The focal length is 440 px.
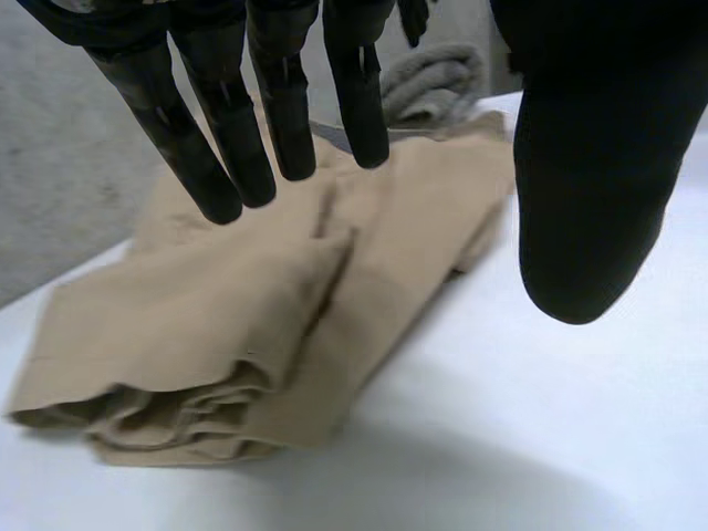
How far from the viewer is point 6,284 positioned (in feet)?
1.85

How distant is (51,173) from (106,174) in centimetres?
7.0

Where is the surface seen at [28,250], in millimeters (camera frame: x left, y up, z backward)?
(439, 25, -578)

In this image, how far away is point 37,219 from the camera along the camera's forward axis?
0.58m

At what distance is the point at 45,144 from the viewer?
0.58m

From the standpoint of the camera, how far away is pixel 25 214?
0.57m

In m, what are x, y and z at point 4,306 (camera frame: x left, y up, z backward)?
(0.462, -0.050, -0.568)

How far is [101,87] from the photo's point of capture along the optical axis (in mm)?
620

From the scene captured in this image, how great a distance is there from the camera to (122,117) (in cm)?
64.6

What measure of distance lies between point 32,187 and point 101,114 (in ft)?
0.46

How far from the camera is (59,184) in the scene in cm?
59.6

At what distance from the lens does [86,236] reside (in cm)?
62.7

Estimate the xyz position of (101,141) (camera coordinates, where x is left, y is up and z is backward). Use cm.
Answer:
(37.0, 18.7, -62.8)

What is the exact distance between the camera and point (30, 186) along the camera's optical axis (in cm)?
57.2
